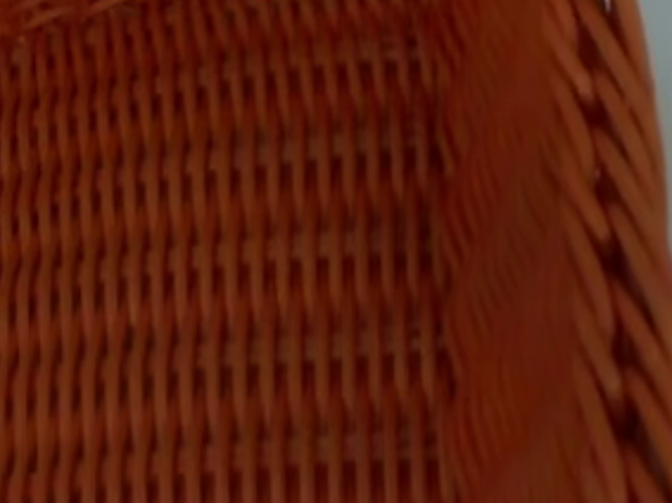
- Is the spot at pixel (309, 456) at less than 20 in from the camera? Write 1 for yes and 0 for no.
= 1
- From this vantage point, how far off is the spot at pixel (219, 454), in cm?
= 30.4
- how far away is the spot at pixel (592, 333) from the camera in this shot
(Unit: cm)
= 20.5
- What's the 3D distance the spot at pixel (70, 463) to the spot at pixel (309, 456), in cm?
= 5.4
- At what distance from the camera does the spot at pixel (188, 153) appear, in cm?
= 34.2
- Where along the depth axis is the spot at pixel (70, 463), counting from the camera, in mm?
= 313
